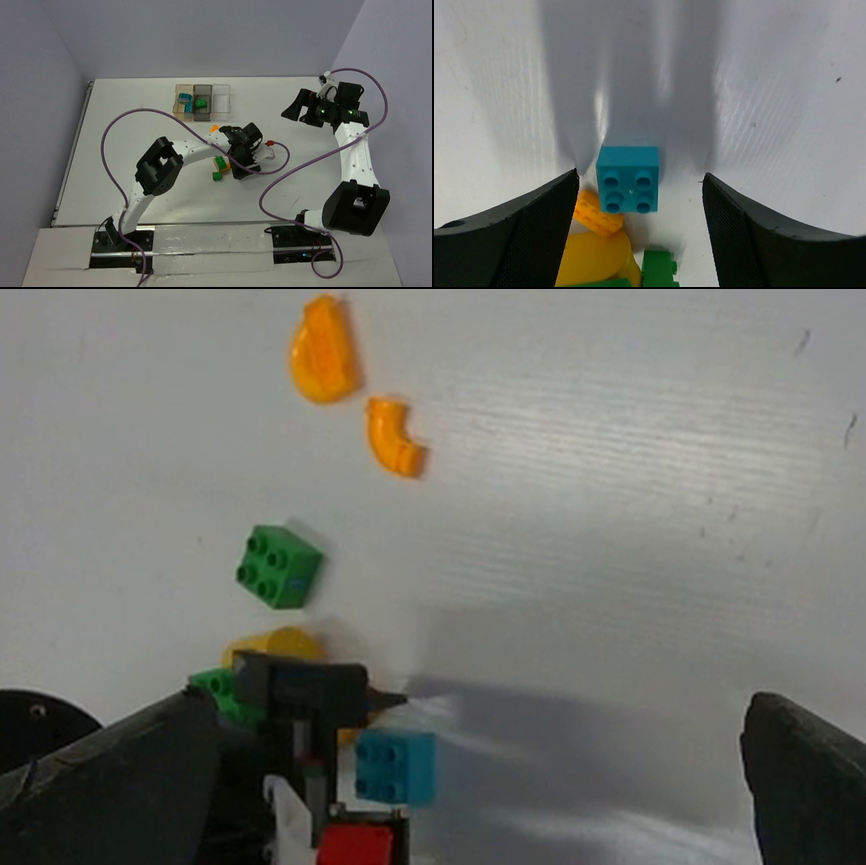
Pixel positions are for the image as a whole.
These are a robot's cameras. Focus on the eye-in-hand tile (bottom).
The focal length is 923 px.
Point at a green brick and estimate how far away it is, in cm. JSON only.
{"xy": [283, 563], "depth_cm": 44.2}
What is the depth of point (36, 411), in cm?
58.7
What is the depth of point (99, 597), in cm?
55.3
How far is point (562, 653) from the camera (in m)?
0.39
